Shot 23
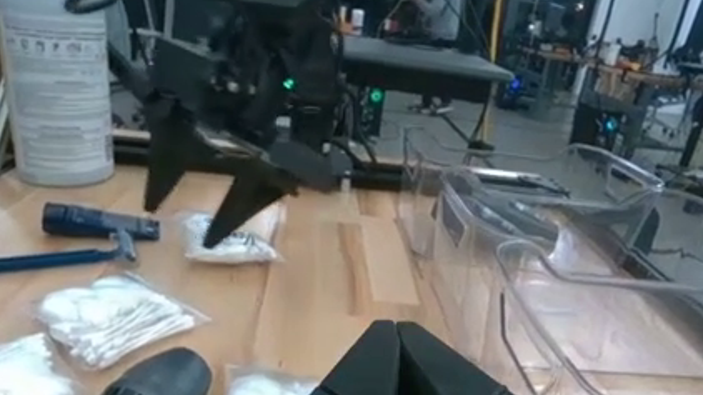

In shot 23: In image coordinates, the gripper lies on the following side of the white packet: right.
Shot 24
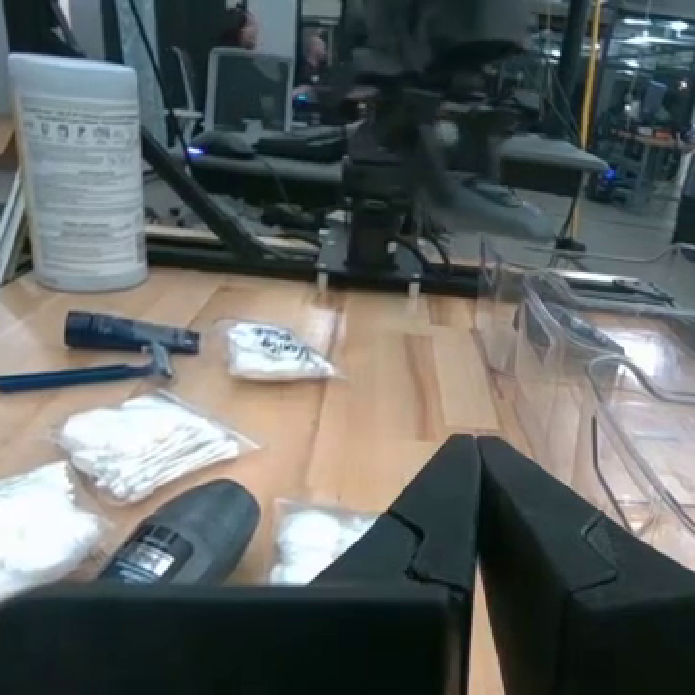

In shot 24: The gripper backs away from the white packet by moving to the right.
